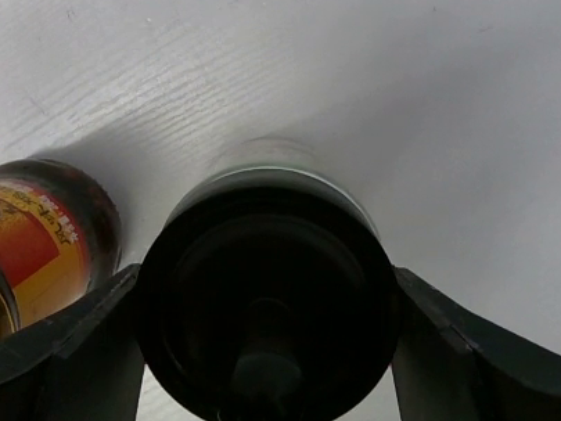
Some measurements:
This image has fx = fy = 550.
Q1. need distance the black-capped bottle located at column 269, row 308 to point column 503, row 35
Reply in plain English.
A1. Best guess: 6.3 in.

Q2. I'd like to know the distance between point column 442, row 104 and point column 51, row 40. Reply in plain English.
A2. That's roughly 6.3 in.

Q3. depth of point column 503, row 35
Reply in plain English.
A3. 8.5 in, roughly.

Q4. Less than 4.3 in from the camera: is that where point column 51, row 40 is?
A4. No

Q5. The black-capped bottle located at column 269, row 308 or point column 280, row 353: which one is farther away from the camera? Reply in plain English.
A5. The black-capped bottle located at column 269, row 308.

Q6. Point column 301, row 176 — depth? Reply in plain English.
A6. Around 5.2 in.

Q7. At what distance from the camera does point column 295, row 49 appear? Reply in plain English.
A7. That's 8.5 in.

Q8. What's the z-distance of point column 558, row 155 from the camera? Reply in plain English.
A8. Looks like 8.9 in.

